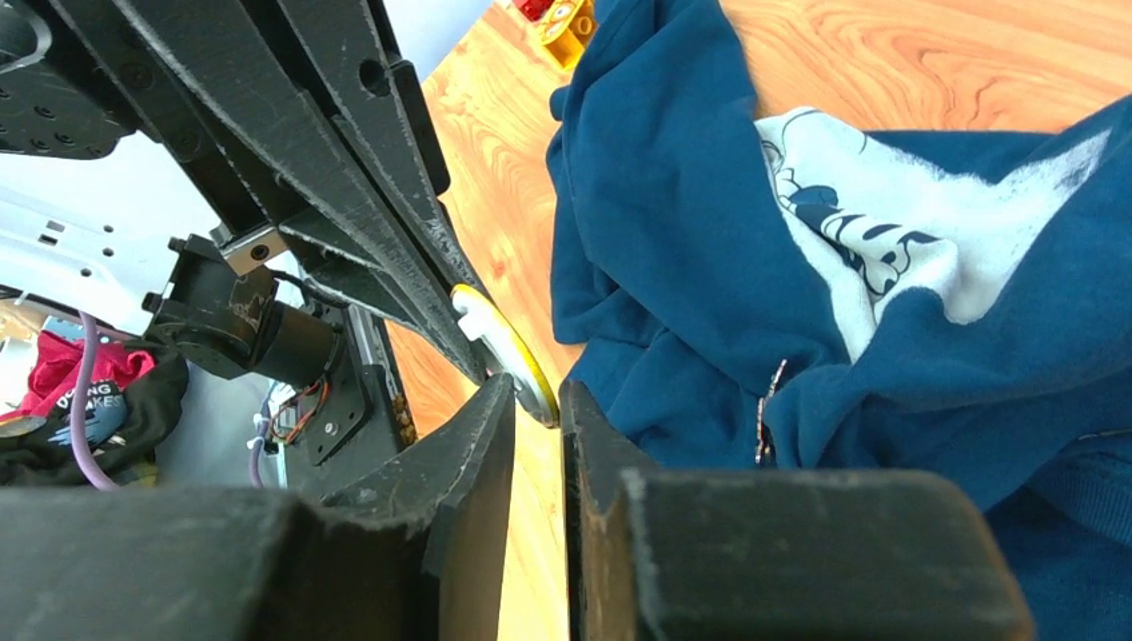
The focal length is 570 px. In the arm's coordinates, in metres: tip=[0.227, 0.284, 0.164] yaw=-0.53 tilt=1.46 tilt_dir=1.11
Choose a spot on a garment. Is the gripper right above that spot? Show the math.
Garment: pixel (772, 286)
Spot straight below the gripper: (537, 386)
Error right in the picture ≈ 0.041 m
Error up in the picture ≈ 0.083 m
Picture right, in the arm's axes = (cos(yaw), sin(yaw)) = (cos(-0.53), sin(-0.53)) = (0.863, -0.506)
Picture up, in the arm's axes = (-sin(yaw), cos(yaw)) = (0.506, 0.863)
Move = error right * picture right + error up * picture up = 0.041 * (0.863, -0.506) + 0.083 * (0.506, 0.863) = (0.077, 0.051) m
Goal = tip + move = (0.227, 0.284) + (0.077, 0.051) = (0.304, 0.335) m
Distance to move = sqrt(0.077^2 + 0.051^2) = 0.092 m
Lined up (within 0.02 m)? 0.092 >= 0.02, so no
